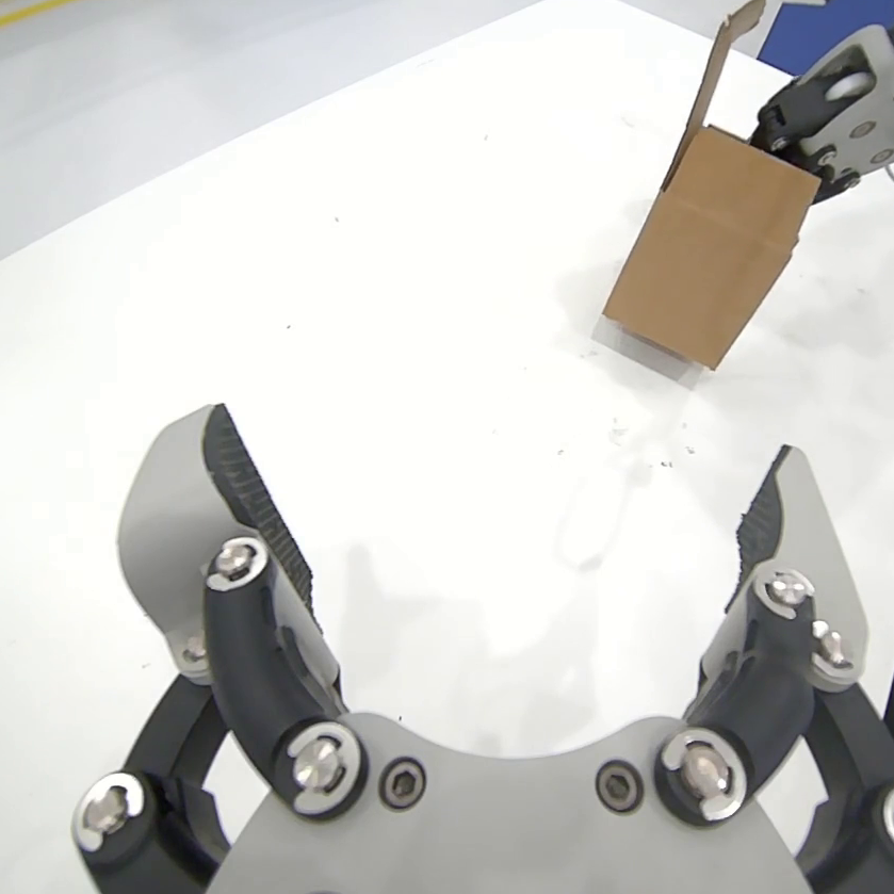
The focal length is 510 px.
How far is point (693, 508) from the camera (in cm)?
29.9
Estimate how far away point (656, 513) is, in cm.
29.4
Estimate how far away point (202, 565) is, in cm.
8.8
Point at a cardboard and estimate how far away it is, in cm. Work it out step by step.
Pixel: (718, 239)
Edge pixels: (675, 157), (805, 210)
Size in the image = √((805 - 675)² + (210 - 157)²) = 140 px
Physical size ≈ 7.1 cm
Depth = focal length × physical size / size in the image = 510 × 7.1 / 140 = 25.9 cm
